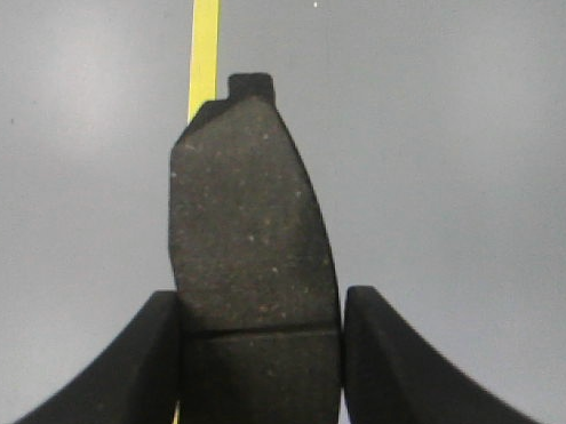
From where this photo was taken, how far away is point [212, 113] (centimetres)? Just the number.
12.6
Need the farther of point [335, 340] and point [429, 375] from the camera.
point [335, 340]
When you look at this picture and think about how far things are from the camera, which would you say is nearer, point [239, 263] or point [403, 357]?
point [403, 357]
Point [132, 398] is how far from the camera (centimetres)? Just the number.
7.8
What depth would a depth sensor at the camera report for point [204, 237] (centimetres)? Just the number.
12.0
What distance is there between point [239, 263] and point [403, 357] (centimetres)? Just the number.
4.1
